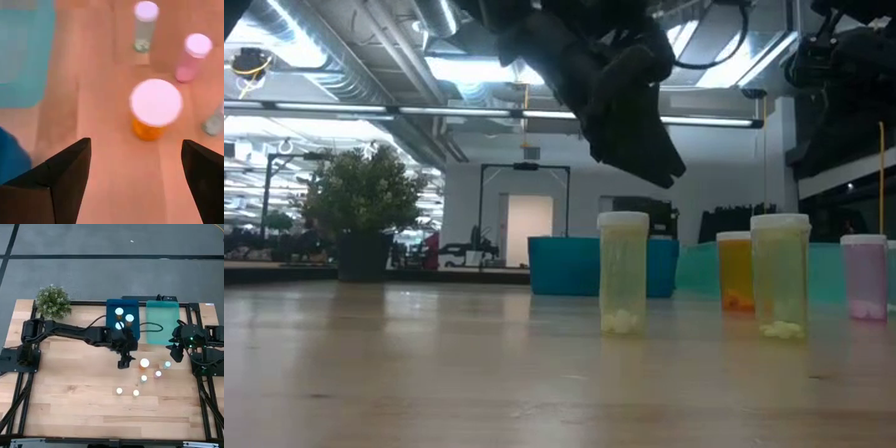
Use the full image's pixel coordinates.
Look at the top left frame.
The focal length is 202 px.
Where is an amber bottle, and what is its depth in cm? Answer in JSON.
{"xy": [155, 111], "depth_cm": 17.7}
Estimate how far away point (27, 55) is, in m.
0.28
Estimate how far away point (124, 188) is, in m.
0.21
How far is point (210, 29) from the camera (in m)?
0.30
